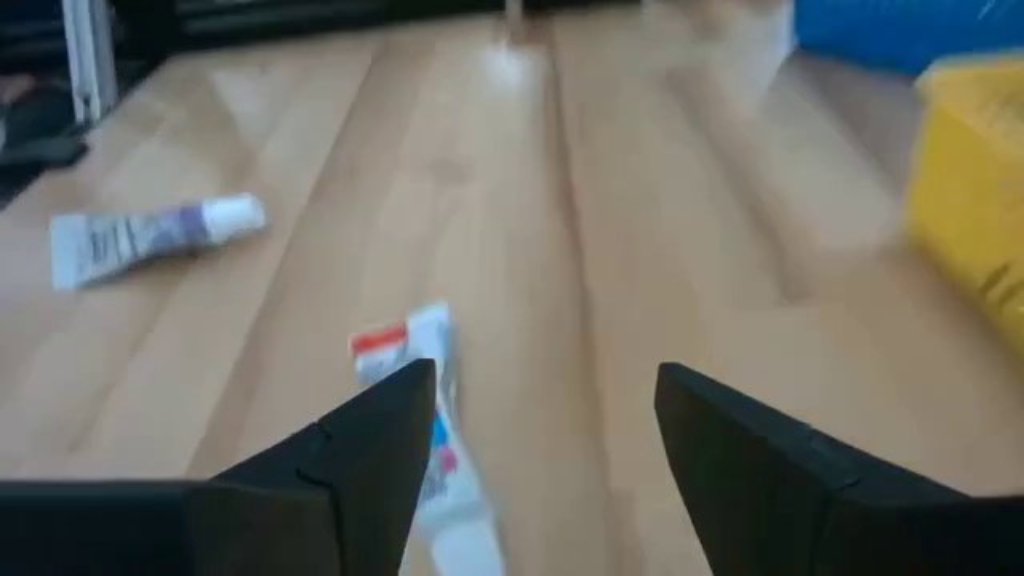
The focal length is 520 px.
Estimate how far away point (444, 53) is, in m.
0.38
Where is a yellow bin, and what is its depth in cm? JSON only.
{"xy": [968, 181], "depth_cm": 16.7}
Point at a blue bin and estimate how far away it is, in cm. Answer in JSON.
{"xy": [890, 34], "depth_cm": 27.8}
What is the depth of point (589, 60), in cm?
34.4
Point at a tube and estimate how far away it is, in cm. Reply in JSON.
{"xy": [101, 245], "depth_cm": 23.7}
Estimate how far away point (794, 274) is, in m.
0.20
